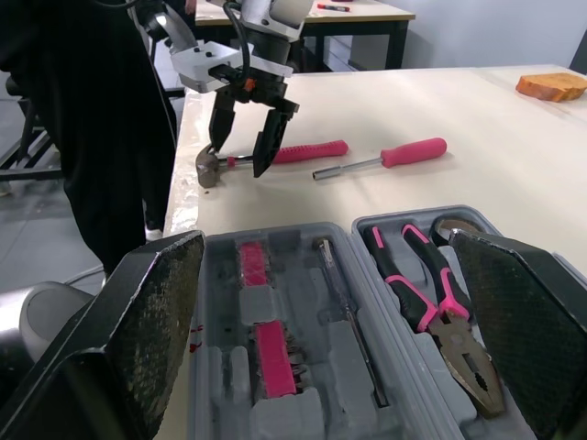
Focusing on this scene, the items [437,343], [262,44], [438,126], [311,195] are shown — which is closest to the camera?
[437,343]

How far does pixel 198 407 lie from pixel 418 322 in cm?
13.8

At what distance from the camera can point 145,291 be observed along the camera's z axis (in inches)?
2.54

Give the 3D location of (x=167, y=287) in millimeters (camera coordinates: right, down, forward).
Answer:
(-26, 14, 73)

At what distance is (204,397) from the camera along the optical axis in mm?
193

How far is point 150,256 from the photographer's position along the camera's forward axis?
7.1 centimetres

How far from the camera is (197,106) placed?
1.919 feet

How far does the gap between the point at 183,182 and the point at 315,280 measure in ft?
0.68

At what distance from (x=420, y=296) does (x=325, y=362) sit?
0.254 feet

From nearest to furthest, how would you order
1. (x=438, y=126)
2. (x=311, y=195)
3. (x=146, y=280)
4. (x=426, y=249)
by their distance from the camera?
(x=146, y=280) → (x=426, y=249) → (x=311, y=195) → (x=438, y=126)

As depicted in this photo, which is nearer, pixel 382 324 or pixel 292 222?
pixel 382 324

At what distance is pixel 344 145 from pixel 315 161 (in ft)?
0.13

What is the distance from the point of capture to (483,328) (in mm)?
85

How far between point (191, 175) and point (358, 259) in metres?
0.23

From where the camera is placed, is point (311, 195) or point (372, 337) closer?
point (372, 337)

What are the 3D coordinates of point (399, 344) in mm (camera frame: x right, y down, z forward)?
(63, 75, 214)

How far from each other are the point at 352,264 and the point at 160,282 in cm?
20.6

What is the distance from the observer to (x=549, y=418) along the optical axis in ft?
0.21

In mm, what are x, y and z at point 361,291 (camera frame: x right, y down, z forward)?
(46, 48, 243)

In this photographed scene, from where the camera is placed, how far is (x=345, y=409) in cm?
18.9

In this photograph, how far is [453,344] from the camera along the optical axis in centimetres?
21.3

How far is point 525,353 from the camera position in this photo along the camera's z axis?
0.228 feet

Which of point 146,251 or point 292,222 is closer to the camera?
point 146,251
